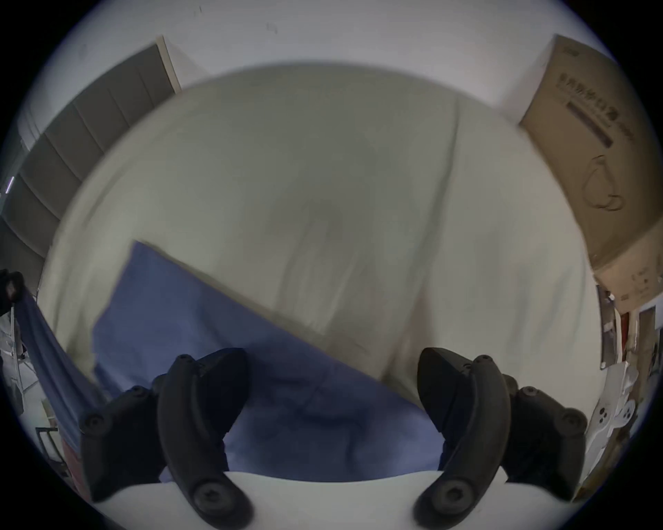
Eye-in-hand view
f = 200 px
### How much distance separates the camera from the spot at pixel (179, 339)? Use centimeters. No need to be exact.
Approx. 9 cm.

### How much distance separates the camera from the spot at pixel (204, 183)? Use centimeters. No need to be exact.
Approx. 13 cm.

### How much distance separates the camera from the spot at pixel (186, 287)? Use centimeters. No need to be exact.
Approx. 10 cm.

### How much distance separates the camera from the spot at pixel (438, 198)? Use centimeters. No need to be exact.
Approx. 13 cm.

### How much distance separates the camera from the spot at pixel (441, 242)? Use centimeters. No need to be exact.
Approx. 11 cm.

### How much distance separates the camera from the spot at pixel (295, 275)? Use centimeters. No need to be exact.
Approx. 10 cm.

